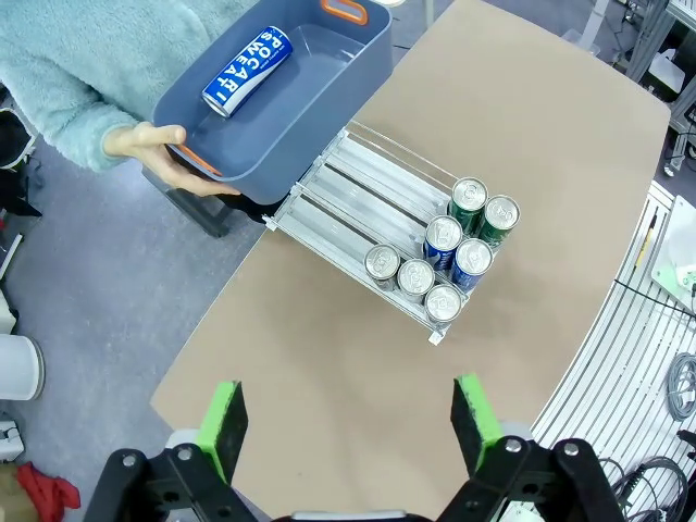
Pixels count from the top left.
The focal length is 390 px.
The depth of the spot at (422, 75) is 74.9 cm.
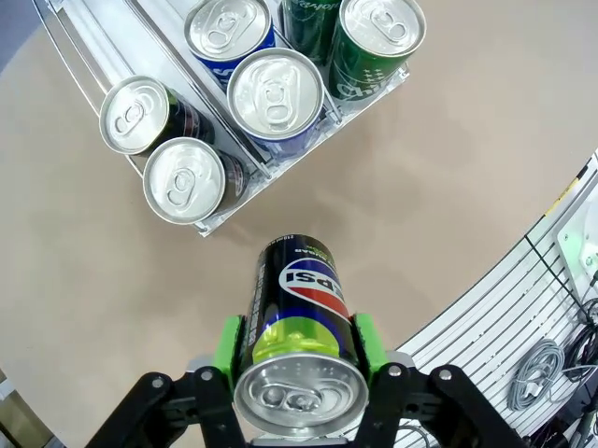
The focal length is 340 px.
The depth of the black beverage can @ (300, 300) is 13.1 cm.
